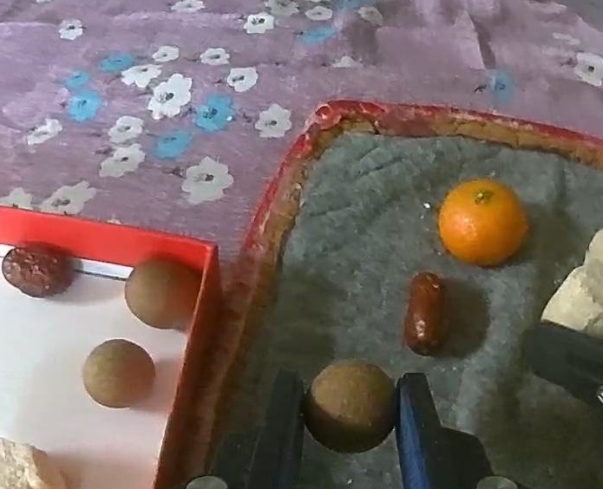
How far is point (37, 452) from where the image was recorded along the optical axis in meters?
0.134

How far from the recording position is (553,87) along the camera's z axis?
27.8 centimetres

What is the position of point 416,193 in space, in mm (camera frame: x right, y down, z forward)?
(47, -21, 218)

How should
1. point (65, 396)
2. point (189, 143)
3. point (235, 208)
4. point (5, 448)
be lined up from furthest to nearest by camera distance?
point (189, 143) → point (235, 208) → point (65, 396) → point (5, 448)

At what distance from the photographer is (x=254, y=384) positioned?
166mm

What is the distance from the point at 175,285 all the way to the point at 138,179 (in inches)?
3.07

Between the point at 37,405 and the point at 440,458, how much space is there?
13.5cm

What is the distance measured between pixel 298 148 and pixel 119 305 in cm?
10.1

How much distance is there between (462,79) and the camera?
27.4 cm

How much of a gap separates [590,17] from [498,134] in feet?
0.769

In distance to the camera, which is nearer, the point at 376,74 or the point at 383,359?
the point at 383,359

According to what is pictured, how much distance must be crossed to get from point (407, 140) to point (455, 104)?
0.047 meters

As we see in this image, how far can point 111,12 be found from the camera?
1.059 ft

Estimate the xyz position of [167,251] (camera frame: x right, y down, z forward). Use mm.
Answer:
(-45, 2, 177)

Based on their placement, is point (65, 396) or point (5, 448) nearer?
point (5, 448)

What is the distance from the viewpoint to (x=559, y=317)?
0.173m

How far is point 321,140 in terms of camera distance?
23.4 cm

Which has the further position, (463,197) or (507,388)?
(463,197)

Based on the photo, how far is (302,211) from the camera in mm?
209

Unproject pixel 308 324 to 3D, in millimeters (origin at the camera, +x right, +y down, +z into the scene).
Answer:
(2, 27, 181)

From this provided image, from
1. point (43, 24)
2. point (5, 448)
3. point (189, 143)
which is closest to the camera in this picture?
point (5, 448)

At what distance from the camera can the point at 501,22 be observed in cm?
32.3
